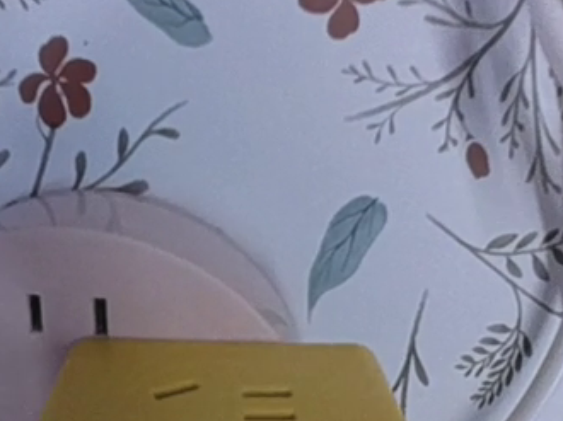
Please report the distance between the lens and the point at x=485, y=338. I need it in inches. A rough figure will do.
6 in or so.
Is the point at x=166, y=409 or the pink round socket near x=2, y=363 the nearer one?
The point at x=166, y=409, I think.
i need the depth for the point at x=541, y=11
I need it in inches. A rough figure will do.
It's 4 in away.
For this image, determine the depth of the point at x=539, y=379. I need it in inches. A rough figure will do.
The depth is 5 in.
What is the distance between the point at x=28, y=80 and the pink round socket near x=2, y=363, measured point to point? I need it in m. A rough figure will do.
About 0.06 m apart.
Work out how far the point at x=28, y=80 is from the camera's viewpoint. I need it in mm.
It's 116 mm away.
